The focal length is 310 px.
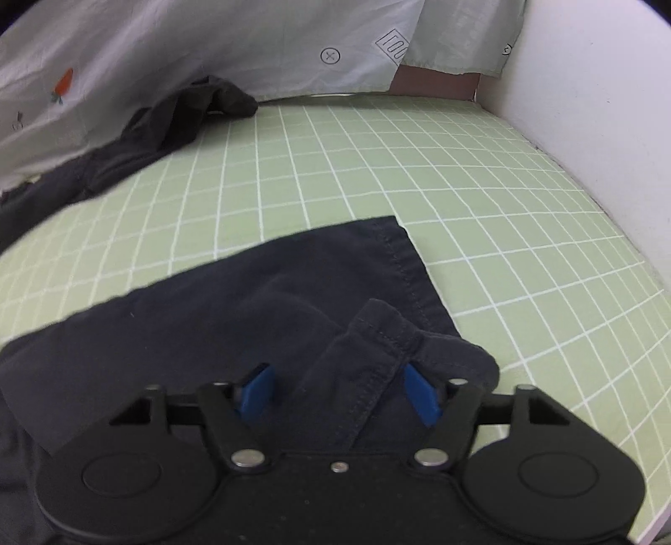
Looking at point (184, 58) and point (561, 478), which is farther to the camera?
point (184, 58)

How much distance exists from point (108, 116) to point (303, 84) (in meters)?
0.292

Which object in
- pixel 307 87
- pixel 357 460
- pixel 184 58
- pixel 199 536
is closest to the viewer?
pixel 199 536

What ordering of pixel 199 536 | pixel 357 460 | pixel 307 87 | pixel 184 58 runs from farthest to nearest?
pixel 307 87 → pixel 184 58 → pixel 357 460 → pixel 199 536

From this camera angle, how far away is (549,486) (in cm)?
3.9

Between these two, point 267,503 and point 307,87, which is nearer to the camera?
point 267,503

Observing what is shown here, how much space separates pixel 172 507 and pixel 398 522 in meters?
0.038

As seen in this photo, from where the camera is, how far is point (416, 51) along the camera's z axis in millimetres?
320

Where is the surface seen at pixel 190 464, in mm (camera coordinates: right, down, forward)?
(-30, 34, 49)

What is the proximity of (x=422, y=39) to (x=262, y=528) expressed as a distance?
0.476 m

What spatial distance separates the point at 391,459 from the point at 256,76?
1.449 ft

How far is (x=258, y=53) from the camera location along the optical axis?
30.2cm

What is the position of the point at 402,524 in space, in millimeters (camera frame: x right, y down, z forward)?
(9, 37, 38)

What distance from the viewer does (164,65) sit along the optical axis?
0.891ft

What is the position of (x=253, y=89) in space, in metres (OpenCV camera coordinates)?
(-0.122, -0.276, 0.348)

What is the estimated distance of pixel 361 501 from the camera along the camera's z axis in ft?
0.145

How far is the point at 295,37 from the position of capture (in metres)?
0.295

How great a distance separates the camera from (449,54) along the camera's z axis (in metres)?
0.316

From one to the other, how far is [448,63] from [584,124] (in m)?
0.206

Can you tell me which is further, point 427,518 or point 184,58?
point 184,58

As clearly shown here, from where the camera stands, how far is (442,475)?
0.049 meters

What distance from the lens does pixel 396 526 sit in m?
0.038

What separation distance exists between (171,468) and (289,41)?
17.10 inches
